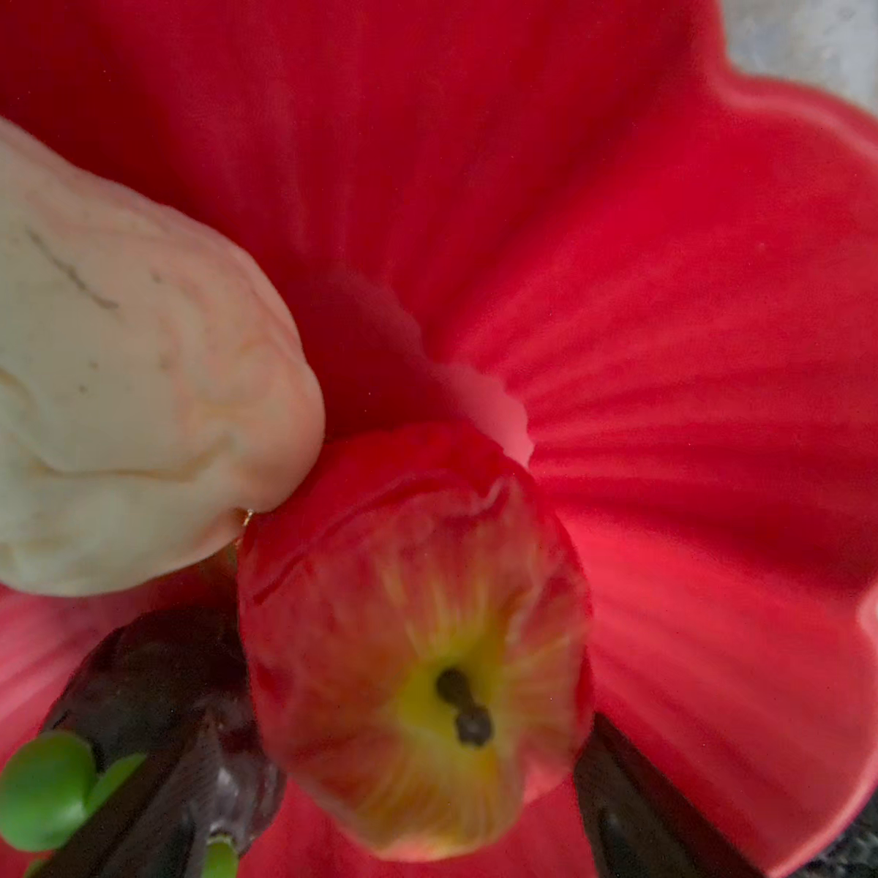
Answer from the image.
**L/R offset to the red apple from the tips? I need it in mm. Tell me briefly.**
Roughly 4 mm right for the red apple.

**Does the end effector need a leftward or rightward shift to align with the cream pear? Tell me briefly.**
From what I can see, left.

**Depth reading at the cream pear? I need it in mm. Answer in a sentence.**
Its depth is about 60 mm.

